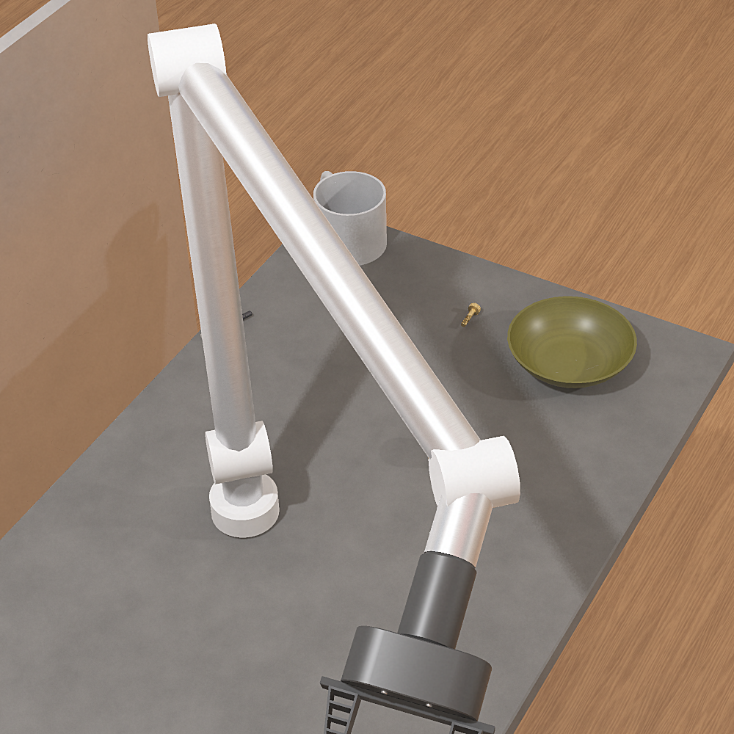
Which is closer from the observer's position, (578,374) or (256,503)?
(256,503)

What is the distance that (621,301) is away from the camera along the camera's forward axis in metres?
3.12

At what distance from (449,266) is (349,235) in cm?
13.1

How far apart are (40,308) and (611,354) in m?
0.71

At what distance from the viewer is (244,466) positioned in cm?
160.7

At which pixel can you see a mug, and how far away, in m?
(351, 200), 2.020 m

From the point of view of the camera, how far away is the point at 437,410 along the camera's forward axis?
4.133 ft

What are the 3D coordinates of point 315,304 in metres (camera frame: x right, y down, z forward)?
(-0.061, -0.074, 1.932)

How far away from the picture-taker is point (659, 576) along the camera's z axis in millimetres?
2628

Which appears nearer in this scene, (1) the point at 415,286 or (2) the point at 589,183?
(1) the point at 415,286

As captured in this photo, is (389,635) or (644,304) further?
(644,304)

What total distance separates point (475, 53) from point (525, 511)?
2.26 metres

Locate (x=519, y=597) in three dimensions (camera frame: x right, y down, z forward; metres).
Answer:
(0.151, 0.229, 1.606)

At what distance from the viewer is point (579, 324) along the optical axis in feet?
6.16

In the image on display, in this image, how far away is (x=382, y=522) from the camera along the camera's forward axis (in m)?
1.68

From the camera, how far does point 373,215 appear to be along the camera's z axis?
6.375 feet

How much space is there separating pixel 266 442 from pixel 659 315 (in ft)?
5.34

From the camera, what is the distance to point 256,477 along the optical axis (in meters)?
1.64
